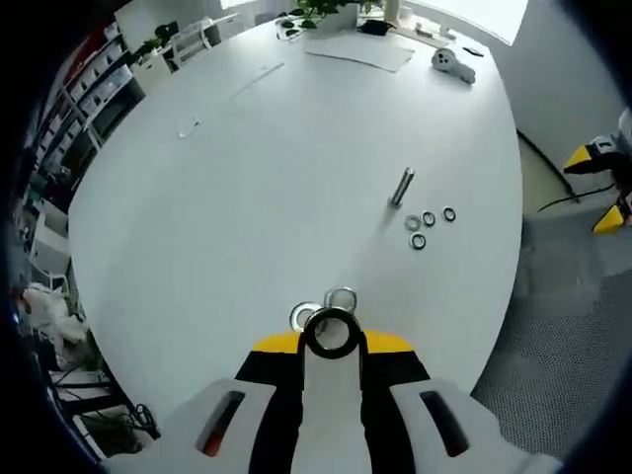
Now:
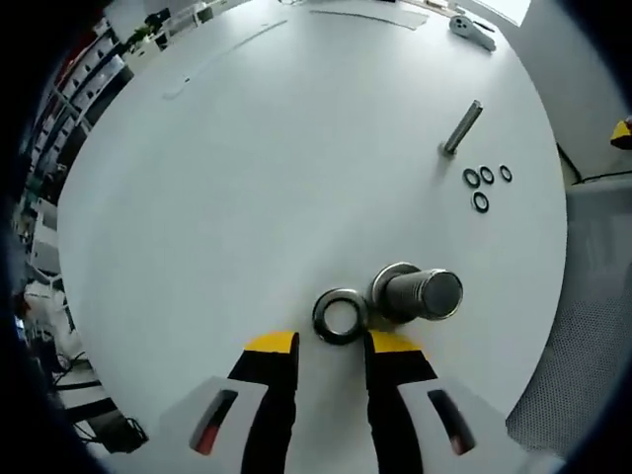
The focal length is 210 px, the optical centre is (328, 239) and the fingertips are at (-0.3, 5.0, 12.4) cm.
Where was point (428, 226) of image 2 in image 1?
[369, 262]
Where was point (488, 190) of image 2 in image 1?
[427, 231]
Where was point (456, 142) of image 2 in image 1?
[399, 197]
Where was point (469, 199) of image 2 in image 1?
[408, 241]
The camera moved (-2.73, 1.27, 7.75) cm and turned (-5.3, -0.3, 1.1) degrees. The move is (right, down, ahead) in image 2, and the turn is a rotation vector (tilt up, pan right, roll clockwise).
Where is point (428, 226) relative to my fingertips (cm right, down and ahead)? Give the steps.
In image 1: (369, 262)
Lens distortion: too large to triangulate
Depth ≈ 14.0 cm
Right of the camera ≈ 7.3 cm
Down from the camera ≈ -0.9 cm
From the fingertips = (right, down, depth) − fingertips = (7.3, -0.9, 14.0) − (-0.3, 5.0, 12.4) = (7.6, -5.9, 1.6) cm
Would closing now pinch that exact spot? no
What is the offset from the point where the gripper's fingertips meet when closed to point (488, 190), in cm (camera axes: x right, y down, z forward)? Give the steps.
In image 1: (427, 231)
Lens distortion: too large to triangulate
Depth ≈ 14.5 cm
Right of the camera ≈ 14.5 cm
Down from the camera ≈ -4.5 cm
From the fingertips = (right, down, depth) − fingertips = (14.5, -4.5, 14.5) − (-0.3, 5.0, 12.4) = (14.8, -9.5, 2.1) cm
Would closing now pinch that exact spot? no
